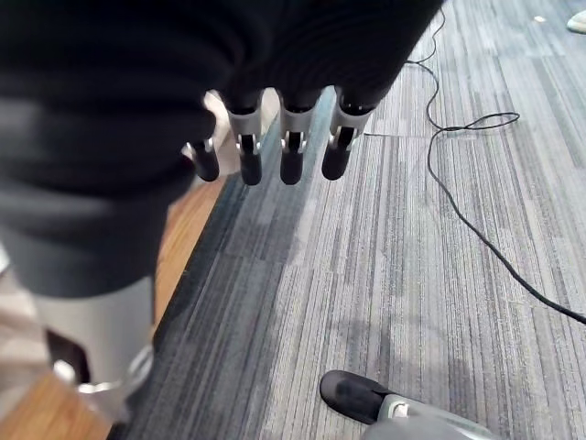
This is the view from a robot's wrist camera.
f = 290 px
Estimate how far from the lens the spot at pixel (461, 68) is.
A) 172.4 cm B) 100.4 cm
B
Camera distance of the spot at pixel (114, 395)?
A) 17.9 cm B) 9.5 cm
B
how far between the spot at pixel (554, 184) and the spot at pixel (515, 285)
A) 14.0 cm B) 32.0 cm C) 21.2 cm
B
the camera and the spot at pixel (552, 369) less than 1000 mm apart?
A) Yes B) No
A
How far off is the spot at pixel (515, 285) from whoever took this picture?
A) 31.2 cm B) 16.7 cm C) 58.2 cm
C
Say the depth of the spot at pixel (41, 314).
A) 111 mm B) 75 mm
B
